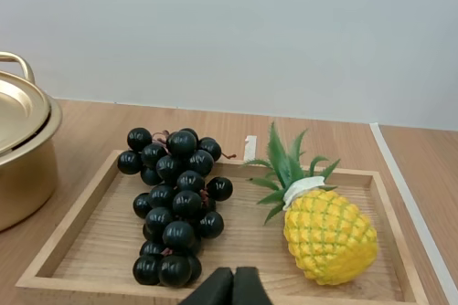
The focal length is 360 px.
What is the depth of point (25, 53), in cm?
42.9
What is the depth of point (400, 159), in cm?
42.0
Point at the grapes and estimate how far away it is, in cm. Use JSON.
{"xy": [175, 205], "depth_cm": 24.9}
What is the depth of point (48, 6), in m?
0.40
